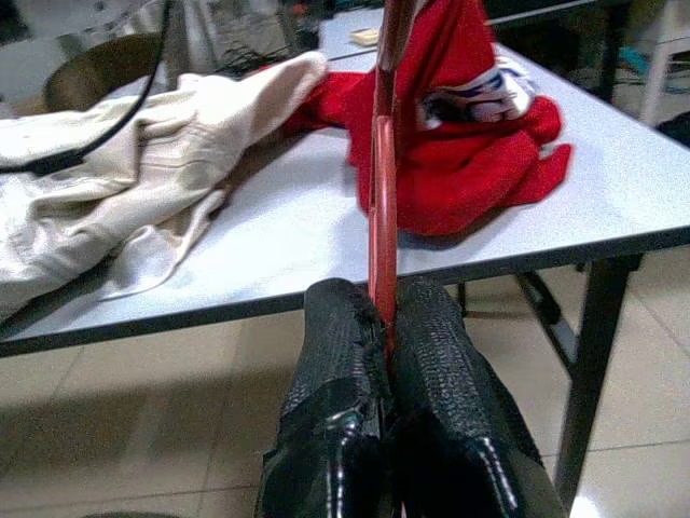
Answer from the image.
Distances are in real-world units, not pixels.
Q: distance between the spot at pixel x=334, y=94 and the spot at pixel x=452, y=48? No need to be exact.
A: Roughly 0.29 metres.
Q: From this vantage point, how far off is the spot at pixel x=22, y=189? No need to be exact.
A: Roughly 0.41 metres.
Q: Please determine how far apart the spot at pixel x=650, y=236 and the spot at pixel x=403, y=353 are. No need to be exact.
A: It's about 0.29 metres.
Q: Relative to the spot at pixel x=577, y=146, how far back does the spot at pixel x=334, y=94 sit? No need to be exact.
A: Something like 0.17 metres.
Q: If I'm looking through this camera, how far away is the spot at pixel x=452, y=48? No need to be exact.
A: About 0.28 metres.
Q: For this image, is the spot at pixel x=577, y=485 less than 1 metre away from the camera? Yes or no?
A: yes
